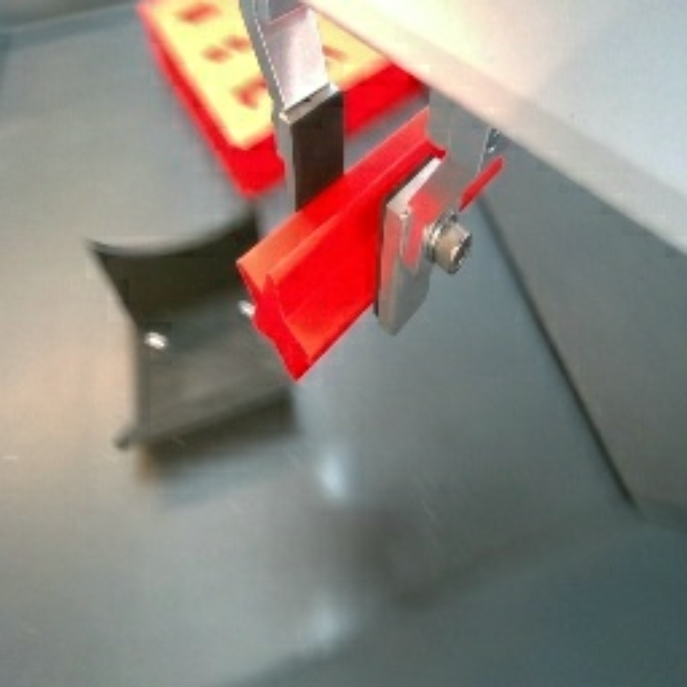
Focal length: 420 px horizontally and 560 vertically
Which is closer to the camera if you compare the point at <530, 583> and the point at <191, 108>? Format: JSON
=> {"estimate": "point at <530, 583>"}
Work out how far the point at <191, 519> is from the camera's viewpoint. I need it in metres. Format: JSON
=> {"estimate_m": 0.285}
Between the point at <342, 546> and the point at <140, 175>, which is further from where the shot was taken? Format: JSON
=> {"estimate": "point at <140, 175>"}
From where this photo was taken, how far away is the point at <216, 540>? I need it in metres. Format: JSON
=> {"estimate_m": 0.280}
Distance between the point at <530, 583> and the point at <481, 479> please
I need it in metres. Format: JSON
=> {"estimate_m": 0.061}
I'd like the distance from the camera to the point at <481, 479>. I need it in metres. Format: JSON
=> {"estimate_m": 0.294}
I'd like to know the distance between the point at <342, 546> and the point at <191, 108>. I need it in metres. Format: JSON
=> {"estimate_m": 0.380}
